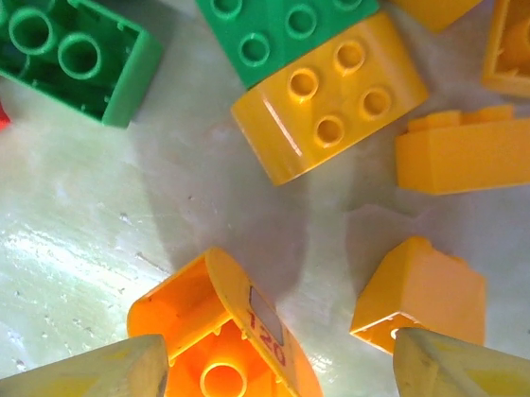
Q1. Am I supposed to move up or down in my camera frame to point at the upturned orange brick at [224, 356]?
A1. down

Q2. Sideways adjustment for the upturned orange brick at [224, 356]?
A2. left: 1.6 centimeters

